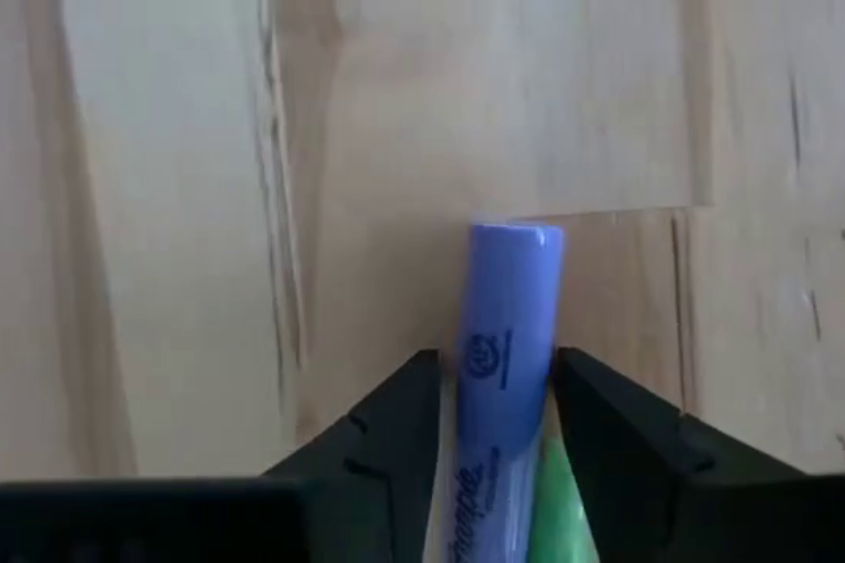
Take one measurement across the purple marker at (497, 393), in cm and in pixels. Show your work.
Actual size ≈ 1.7 cm
Endpoints: (456, 389), (544, 398)
Size in pixels = √((544 - 456)² + (398 - 389)²) = 88 px
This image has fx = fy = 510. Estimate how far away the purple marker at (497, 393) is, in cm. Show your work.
Depth = focal length · actual size / size in pixels = 510 · 1.7 / 88 = 9.9 cm
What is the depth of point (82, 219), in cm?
10.8
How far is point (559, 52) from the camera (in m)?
0.101
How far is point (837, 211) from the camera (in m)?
0.103
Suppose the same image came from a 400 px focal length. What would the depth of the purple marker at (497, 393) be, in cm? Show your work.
Depth = focal length · actual size / size in pixels = 400 · 1.7 / 88 = 7.7 cm
